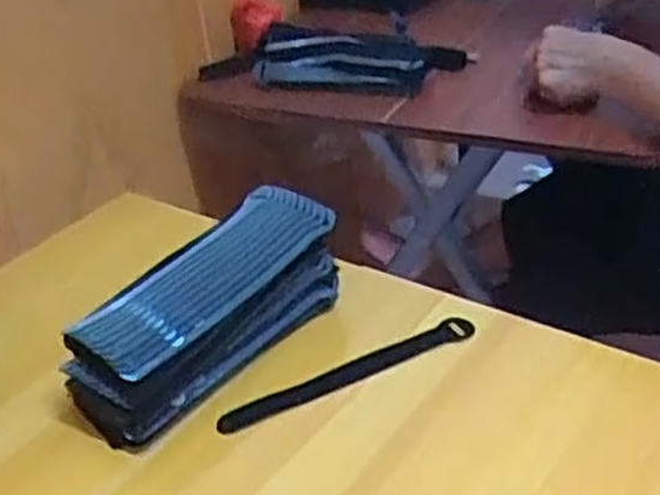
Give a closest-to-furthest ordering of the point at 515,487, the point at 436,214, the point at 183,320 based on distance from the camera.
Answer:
the point at 515,487
the point at 183,320
the point at 436,214

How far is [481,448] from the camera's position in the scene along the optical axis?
0.53 m

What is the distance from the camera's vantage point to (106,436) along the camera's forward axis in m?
0.57

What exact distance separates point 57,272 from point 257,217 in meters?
0.22

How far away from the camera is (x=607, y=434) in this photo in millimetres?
534

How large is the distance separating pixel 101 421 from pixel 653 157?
1.726ft

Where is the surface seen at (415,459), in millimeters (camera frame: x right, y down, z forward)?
(53, 131, 520)

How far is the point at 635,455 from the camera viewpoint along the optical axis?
1.702 feet

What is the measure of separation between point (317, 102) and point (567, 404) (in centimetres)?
49.0

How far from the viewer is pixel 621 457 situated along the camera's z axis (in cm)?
51.9

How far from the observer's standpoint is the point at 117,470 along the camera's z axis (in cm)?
54.8

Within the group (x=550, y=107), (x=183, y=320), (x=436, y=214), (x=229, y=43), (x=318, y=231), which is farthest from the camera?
(x=436, y=214)

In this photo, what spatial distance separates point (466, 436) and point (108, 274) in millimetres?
367

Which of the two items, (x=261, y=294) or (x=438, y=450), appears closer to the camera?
(x=438, y=450)

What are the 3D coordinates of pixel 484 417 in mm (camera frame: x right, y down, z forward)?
(101, 112, 547)

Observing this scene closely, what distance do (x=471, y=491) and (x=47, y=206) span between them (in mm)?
599

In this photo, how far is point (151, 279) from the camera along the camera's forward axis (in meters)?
0.59

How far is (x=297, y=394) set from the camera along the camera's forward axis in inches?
23.20

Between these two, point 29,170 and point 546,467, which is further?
point 29,170

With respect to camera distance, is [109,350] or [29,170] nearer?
[109,350]

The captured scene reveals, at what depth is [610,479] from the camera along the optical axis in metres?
0.51

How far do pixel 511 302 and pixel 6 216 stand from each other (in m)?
0.64

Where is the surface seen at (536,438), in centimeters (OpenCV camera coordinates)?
(13.3, 12.3, 53.5)
